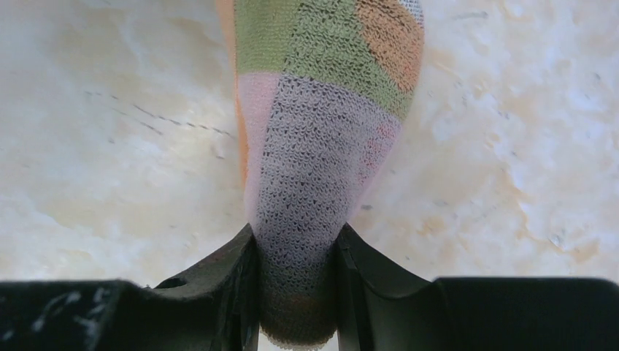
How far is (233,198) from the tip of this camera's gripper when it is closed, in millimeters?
36

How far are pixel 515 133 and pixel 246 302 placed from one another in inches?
6.47

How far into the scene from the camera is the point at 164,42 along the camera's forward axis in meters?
0.134

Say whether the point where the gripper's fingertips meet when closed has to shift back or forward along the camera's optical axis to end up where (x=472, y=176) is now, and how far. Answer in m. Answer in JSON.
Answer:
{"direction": "forward", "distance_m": 0.025}

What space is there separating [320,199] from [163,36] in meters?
0.100

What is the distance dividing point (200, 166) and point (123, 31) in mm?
65

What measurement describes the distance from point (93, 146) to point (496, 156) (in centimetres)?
20.2

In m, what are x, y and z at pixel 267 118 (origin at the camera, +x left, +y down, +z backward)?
(0.013, -0.018, -0.097)

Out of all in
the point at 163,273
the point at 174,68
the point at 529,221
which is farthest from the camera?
the point at 529,221

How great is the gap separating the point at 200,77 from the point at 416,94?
0.103 metres

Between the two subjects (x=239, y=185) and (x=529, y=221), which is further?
(x=529, y=221)

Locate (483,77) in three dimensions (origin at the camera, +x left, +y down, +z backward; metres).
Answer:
(-0.089, -0.051, -0.160)

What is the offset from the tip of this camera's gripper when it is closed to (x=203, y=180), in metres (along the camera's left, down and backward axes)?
(0.047, -0.019, -0.003)

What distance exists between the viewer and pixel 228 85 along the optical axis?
0.143 m

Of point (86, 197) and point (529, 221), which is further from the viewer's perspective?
point (529, 221)

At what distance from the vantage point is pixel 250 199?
0.349ft

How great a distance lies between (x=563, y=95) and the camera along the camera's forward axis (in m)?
0.170

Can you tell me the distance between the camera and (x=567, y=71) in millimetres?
166

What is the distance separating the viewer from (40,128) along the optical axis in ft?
0.445

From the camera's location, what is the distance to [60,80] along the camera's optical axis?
13.2 cm

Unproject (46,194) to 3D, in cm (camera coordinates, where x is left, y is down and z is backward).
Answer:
(12.1, 0.8, -14.3)

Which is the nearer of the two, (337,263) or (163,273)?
(337,263)

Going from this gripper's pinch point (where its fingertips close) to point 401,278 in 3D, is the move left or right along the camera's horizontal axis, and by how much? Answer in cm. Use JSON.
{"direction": "right", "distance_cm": 2.6}

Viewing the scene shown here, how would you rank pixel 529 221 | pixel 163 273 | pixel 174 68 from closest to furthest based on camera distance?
pixel 174 68 < pixel 163 273 < pixel 529 221

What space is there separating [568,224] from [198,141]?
8.70 inches

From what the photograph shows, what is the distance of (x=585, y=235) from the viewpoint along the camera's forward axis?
0.197 m

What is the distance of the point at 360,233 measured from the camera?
0.564 feet
